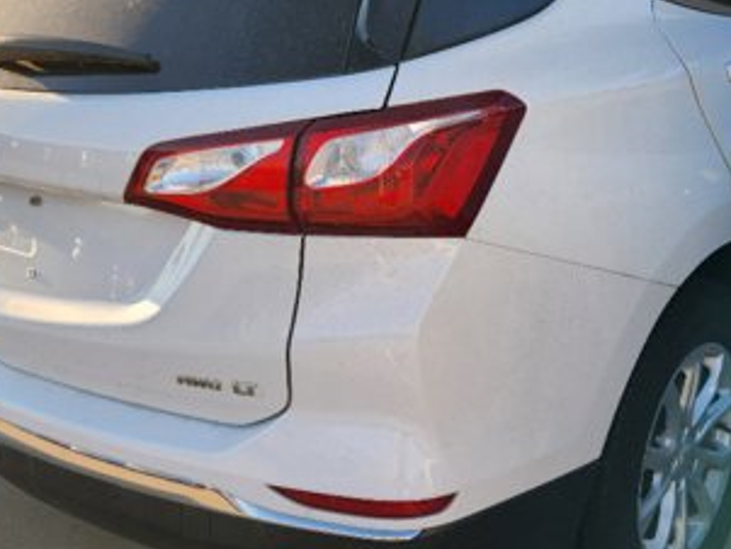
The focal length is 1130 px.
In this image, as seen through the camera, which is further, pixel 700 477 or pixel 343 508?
pixel 700 477

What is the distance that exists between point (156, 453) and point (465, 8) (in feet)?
3.01

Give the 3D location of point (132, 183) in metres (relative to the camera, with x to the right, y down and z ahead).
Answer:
(-0.38, -0.15, 1.89)

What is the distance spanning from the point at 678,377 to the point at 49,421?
4.05ft

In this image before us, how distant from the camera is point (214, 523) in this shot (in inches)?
77.0

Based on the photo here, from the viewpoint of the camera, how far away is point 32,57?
208cm

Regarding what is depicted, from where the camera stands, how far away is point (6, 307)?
2.21 metres

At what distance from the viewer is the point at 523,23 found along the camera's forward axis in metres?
1.92

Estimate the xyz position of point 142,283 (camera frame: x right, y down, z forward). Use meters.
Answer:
(-0.38, 0.01, 1.95)

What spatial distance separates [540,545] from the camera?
6.50 feet

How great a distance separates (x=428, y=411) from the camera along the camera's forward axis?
1.78 m

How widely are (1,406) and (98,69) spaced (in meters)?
0.69

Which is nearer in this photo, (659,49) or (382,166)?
(382,166)

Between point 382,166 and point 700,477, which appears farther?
point 700,477

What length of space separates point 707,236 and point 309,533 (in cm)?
95

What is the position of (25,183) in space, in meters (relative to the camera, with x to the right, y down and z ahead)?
(-0.61, -0.17, 2.08)

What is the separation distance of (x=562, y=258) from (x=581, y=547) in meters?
0.61

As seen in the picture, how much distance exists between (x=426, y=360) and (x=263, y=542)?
17.4 inches

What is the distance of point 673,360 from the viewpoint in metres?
2.16

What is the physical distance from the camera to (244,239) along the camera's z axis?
1809 mm

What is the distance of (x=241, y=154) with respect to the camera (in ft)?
5.85
